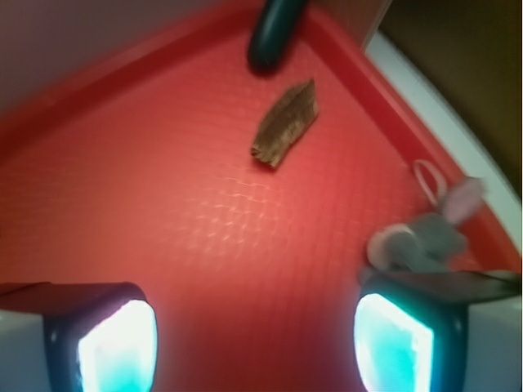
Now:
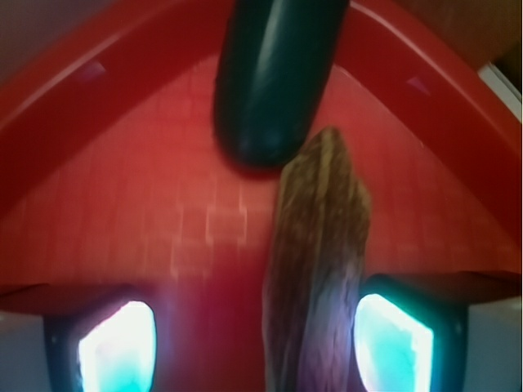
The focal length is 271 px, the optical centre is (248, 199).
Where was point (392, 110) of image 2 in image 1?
[340, 78]
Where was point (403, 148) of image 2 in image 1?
[342, 94]
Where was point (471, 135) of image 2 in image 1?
[368, 86]
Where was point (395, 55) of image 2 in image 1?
[339, 53]
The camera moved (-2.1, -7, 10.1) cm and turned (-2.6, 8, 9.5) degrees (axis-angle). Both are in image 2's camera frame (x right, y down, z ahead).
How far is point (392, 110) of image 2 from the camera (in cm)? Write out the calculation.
Same point in image 1: (340, 78)
Lens distortion: small
With the camera's turn undone = (340, 78) rotated by (2.6, -8, -9.5) degrees = (279, 57)
Parallax in x = 279 - 392 = -113 px
Pixels from centre = 279 - 248 = 31 px
Depth = (focal length · move right - pixels from centre · move ahead) / parallax = (271 · (-2.1) - 31 · 10.1) / (-113) = (-569.1 - 313.1) / (-113) = -882.2 / (-113) = 7.8 cm
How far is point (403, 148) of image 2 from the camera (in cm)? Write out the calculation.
Same point in image 1: (342, 94)
Lens distortion: small
With the camera's turn undone = (342, 94) rotated by (2.6, -8, -9.5) degrees = (284, 73)
Parallax in x = 284 - 403 = -119 px
Pixels from centre = 284 - 248 = 36 px
Depth = (focal length · move right - pixels from centre · move ahead) / parallax = (271 · (-2.1) - 36 · 10.1) / (-119) = (-569.1 - 363.6) / (-119) = -932.7 / (-119) = 7.8 cm
